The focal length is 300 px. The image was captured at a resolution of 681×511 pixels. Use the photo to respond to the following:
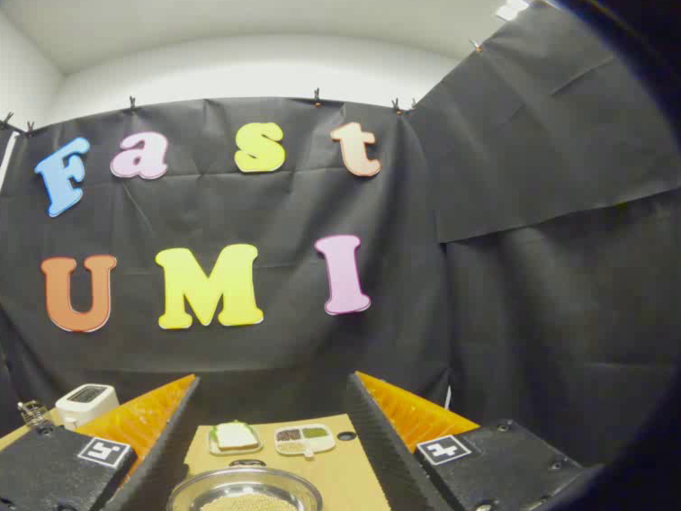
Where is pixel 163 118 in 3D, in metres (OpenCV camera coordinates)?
(-0.714, -0.698, 0.949)

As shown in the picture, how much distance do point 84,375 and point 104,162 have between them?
0.932 meters

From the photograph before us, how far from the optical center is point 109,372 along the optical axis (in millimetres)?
679

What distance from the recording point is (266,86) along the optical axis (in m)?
1.275

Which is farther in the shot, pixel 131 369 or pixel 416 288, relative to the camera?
pixel 416 288

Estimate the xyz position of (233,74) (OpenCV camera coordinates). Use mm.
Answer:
(-514, -1176, 1253)

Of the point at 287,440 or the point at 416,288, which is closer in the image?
the point at 287,440

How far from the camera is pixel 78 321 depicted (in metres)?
0.653

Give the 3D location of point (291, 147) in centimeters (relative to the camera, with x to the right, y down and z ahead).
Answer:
(-17.8, -50.1, 110.5)

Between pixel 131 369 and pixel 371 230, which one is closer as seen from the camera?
pixel 131 369

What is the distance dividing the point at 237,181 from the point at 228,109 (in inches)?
16.98

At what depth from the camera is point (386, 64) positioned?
5.087ft

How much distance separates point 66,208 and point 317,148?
1.036 meters

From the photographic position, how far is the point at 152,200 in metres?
0.876

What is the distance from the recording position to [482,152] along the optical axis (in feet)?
3.074

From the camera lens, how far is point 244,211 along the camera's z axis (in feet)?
3.250

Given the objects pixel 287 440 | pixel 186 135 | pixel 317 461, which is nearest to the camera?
pixel 317 461

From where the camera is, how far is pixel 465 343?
3.245 ft

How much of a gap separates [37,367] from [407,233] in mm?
1541

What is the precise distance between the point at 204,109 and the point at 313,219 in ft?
2.465

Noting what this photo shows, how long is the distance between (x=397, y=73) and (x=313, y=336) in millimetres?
1831

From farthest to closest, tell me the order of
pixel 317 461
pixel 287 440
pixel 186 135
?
pixel 186 135
pixel 287 440
pixel 317 461

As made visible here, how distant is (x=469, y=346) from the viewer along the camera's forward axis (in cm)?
97.0
